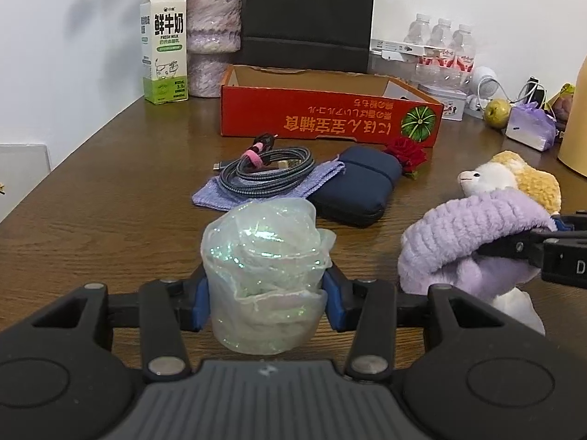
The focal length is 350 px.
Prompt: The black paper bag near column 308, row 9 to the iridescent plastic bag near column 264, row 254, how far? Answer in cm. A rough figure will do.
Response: 62

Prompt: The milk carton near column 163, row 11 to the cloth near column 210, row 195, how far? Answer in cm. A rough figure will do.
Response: 43

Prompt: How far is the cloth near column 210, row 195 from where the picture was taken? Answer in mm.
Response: 312

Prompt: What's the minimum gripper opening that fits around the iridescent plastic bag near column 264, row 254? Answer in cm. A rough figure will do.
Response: 4

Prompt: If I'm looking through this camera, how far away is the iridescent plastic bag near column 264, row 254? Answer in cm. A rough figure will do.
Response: 11

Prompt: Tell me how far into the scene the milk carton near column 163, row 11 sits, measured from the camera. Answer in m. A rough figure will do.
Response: 0.56

